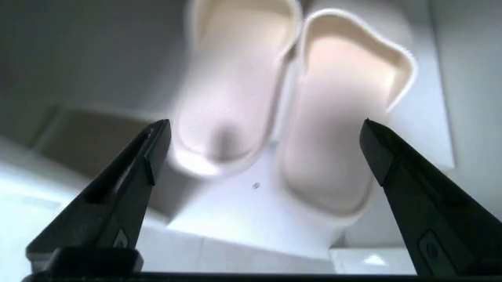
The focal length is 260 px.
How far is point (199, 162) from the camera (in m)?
0.166
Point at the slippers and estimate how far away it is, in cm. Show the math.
Pixel: (234, 86)
Endpoints: (185, 79), (278, 93)
Size in the image = √((278 − 185)² + (93 − 79)²) = 94 px
Physical size ≈ 7.2 cm
Depth = focal length × physical size ÷ size in the image = 260 × 7.2 ÷ 94 = 19.9 cm
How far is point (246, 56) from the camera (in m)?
0.201
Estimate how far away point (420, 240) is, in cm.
8.2
